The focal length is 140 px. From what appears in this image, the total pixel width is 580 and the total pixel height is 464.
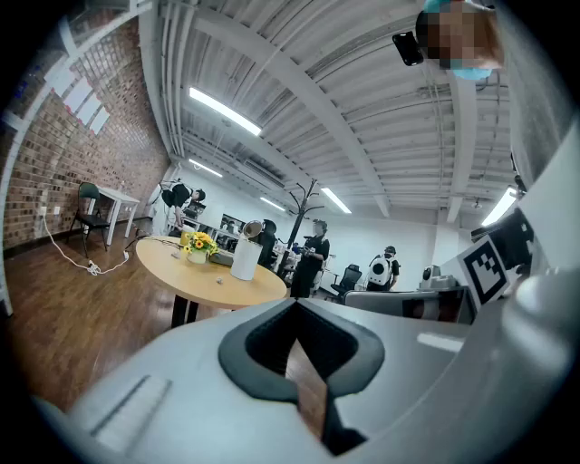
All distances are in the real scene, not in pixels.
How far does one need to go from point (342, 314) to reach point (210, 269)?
0.778 metres

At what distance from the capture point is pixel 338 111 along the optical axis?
147.1 cm

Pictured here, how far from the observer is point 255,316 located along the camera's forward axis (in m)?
0.076

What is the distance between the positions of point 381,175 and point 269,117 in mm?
2397

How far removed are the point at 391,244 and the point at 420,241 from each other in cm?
71.4

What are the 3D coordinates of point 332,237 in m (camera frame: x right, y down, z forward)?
(1.265, 0.222, 4.354)

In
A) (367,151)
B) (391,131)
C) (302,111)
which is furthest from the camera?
(367,151)

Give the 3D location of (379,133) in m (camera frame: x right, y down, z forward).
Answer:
(1.261, -1.433, 1.563)

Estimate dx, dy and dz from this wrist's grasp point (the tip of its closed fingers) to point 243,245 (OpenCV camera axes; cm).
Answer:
(-29.0, 2.6, 63.7)

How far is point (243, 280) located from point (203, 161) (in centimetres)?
503.3

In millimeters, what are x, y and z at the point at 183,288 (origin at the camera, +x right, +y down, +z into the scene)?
(-379, 200, 379)

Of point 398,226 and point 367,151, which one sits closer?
point 367,151

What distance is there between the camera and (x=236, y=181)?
15.003 feet

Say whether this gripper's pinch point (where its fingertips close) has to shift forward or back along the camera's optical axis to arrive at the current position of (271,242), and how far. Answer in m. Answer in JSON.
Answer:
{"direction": "forward", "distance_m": 1.512}

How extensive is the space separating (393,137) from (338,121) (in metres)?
0.851

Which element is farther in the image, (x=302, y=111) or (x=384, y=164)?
(x=384, y=164)

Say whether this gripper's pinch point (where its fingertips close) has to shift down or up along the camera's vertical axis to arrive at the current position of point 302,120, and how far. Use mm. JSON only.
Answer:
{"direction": "up", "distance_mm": 1850}

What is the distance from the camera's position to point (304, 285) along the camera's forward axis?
2192mm

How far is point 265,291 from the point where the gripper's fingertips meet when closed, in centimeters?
67.0

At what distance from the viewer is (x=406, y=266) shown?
2.702 meters

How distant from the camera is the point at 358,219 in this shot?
3937mm

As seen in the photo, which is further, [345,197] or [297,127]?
[345,197]

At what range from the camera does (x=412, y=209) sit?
2911mm

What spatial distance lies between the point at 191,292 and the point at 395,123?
8.284ft

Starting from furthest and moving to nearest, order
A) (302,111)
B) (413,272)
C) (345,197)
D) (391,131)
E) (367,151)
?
(345,197) > (413,272) > (367,151) > (302,111) > (391,131)

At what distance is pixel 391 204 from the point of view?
10.537 feet

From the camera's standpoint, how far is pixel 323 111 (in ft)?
4.543
